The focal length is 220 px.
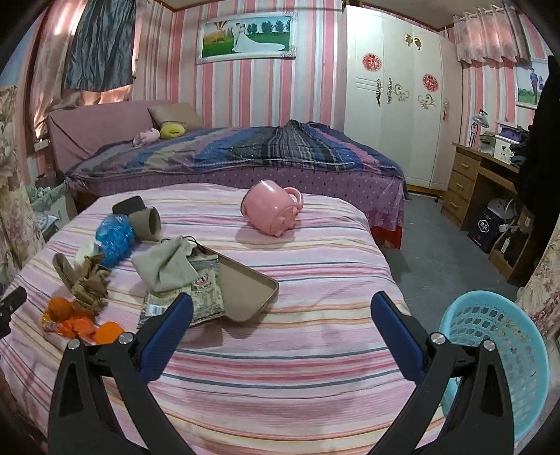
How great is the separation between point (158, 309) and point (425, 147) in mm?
2721

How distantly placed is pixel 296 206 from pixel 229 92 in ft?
9.07

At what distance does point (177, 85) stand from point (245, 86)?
1.01 metres

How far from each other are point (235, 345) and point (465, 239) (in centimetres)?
196.1

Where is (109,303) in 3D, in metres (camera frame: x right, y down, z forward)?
(-0.219, 0.094, 0.199)

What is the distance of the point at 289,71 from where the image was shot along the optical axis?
2.19 meters

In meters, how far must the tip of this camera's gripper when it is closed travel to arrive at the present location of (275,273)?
0.14

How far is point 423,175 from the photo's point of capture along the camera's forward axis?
2.11 metres

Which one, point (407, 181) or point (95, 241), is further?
point (407, 181)

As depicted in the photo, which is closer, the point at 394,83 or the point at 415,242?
the point at 415,242

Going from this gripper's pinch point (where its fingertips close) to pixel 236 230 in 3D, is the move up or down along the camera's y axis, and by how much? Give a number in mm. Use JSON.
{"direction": "up", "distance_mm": 36}

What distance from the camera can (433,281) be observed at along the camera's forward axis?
93.3 cm

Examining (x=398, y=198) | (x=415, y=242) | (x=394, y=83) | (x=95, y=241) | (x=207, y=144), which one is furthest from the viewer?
(x=394, y=83)

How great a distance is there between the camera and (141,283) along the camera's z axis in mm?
239

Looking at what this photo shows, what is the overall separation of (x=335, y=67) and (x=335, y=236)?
2.80 meters

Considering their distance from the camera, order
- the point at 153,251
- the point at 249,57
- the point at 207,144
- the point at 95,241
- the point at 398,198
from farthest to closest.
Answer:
the point at 249,57, the point at 207,144, the point at 398,198, the point at 95,241, the point at 153,251

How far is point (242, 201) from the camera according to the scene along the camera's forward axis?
340 mm

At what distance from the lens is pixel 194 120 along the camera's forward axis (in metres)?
2.37

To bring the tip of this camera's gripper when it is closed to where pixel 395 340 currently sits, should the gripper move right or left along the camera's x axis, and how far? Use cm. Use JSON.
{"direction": "right", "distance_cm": 4.9}

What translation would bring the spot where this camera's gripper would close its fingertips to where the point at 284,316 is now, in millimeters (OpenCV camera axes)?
(3, 56, 87)

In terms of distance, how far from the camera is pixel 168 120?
201.5cm

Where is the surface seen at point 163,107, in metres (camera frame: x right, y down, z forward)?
(-1.449, -1.521, 2.073)

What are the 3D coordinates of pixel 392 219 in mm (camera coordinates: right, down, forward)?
(511, -48, 893)

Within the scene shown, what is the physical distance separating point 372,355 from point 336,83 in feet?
9.63

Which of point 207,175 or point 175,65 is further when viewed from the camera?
point 175,65

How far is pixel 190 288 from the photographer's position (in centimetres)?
22.3

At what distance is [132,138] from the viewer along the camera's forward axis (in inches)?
62.12
